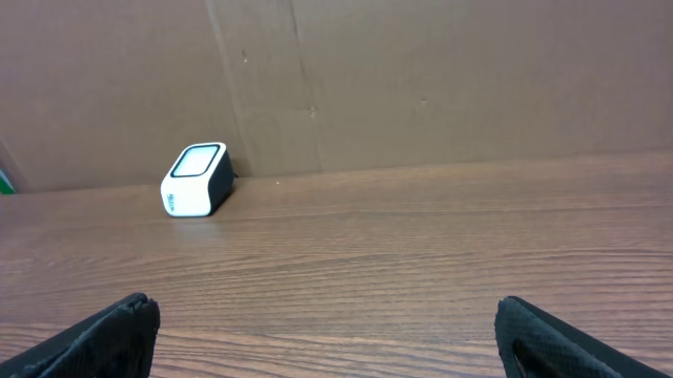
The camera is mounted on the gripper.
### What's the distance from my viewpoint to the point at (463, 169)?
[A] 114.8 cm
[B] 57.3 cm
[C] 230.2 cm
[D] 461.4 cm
B

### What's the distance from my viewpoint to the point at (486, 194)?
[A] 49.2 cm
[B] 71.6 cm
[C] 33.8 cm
A

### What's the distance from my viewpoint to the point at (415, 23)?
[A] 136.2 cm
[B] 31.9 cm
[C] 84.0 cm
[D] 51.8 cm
D

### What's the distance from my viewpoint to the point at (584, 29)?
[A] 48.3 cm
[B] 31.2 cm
A

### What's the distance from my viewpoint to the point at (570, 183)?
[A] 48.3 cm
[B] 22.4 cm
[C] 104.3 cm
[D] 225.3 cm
A

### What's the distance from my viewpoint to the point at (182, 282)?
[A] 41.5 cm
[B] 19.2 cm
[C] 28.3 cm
A

